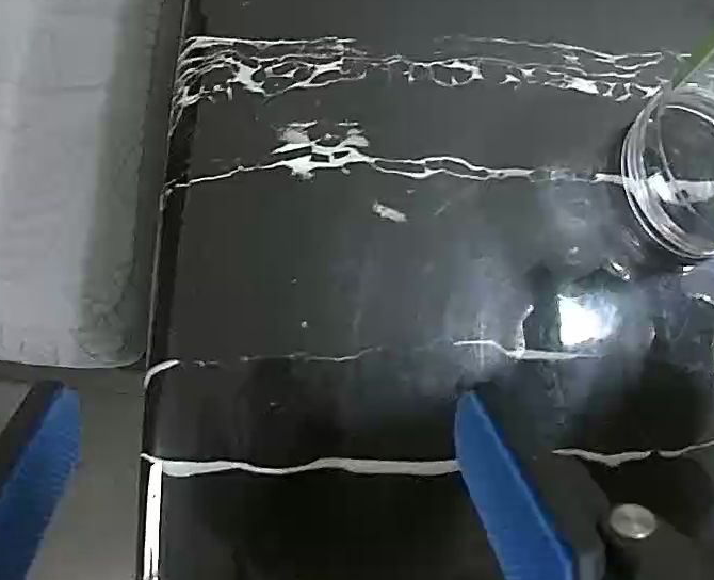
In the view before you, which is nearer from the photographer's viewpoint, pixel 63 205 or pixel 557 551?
pixel 557 551

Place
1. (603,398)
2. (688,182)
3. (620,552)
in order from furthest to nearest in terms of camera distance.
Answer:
(603,398)
(688,182)
(620,552)

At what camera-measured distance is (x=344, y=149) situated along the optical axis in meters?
0.206

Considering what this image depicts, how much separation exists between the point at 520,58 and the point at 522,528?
0.171 meters

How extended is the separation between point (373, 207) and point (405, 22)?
0.225ft

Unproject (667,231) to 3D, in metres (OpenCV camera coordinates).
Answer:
(0.101, -0.016, 0.195)

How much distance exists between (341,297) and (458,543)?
8.4cm

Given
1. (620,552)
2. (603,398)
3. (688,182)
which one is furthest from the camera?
(603,398)

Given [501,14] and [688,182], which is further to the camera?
[501,14]

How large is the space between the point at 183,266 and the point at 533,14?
152 millimetres

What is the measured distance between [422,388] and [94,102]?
445 millimetres

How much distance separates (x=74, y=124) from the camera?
0.512 meters

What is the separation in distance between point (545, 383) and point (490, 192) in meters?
0.063

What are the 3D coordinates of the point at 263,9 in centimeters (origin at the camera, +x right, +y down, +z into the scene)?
(-3.1, -9.8, 21.4)

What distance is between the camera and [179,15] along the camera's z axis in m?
0.535

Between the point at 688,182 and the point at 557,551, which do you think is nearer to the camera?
the point at 557,551

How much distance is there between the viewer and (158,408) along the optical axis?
19.4cm

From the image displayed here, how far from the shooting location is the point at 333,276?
0.200 m

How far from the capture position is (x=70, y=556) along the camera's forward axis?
0.922 m

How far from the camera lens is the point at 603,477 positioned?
0.193 meters

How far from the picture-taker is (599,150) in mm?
211

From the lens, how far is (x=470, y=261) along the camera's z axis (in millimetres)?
202

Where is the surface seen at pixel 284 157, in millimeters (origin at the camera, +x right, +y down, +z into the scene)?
(-23, -42, 205)
